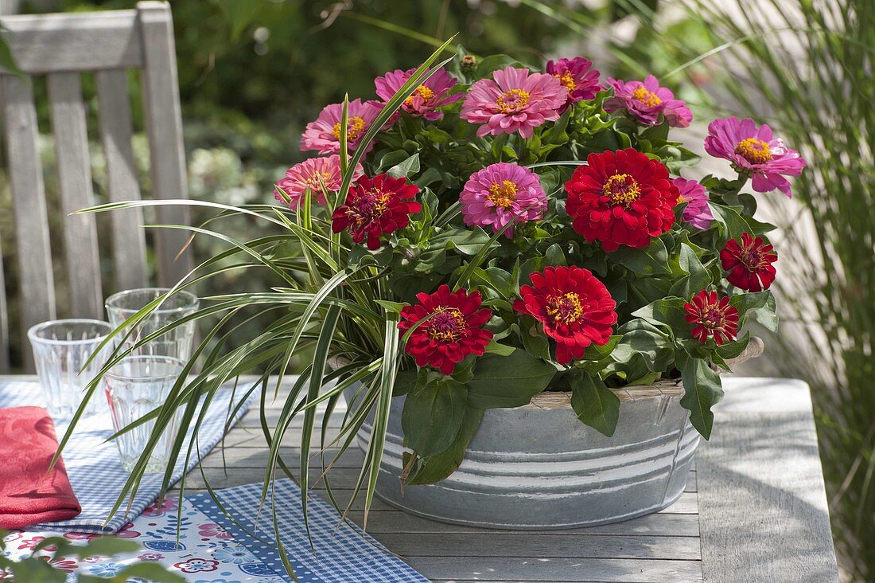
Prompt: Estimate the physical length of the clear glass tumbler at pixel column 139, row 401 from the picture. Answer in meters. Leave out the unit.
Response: 0.11

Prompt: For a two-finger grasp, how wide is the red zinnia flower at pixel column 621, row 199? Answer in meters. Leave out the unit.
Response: 0.09

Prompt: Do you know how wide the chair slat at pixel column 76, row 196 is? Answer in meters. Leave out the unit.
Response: 0.04

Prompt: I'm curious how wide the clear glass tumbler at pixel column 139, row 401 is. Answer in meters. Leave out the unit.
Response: 0.06

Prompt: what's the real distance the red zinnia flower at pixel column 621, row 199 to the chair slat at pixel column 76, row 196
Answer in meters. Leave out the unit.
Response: 0.96

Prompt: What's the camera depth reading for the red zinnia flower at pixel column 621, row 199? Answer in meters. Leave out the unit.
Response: 1.29

